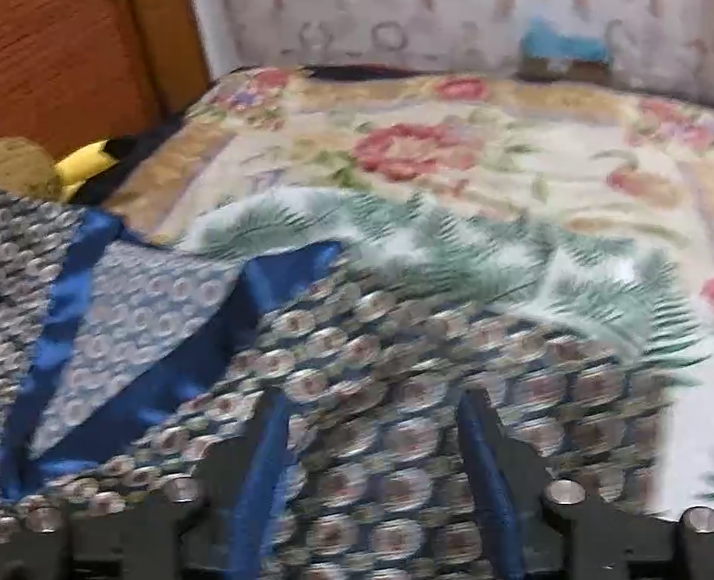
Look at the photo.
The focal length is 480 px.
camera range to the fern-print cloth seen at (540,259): 57.6 centimetres.
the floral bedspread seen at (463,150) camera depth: 88.8 centimetres.
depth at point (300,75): 122.5 centimetres.
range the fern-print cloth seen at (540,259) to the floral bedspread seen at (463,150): 39.0 centimetres.
